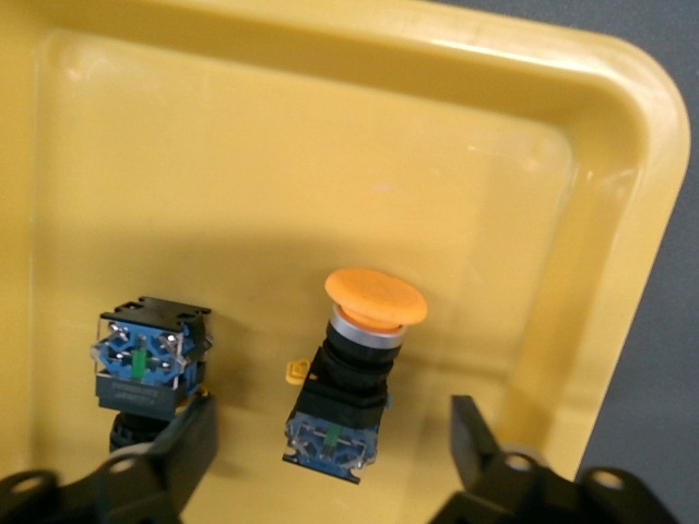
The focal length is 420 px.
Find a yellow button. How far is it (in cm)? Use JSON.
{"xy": [377, 300], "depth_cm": 14.8}
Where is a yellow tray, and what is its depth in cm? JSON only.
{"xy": [212, 153], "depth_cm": 17.0}
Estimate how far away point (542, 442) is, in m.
0.161
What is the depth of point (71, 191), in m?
0.178
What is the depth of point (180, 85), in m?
0.165
